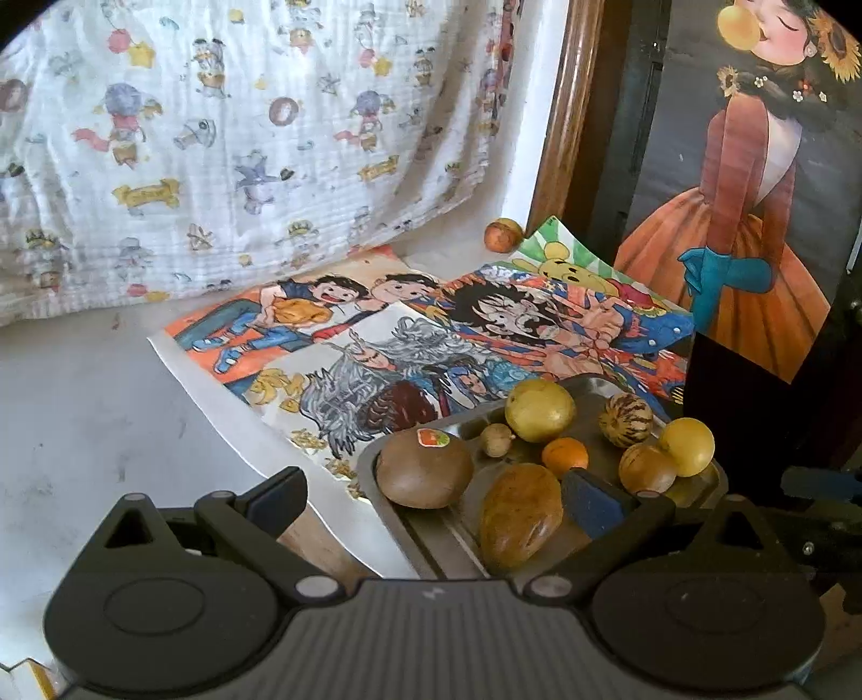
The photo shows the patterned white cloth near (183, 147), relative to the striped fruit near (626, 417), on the left.
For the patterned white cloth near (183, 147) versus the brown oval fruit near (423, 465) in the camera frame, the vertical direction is up.
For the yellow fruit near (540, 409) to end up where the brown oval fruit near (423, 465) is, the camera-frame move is 9.3 cm left, 2.9 cm down and 6.9 cm back.
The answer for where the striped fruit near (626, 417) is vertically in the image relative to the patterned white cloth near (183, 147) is down.
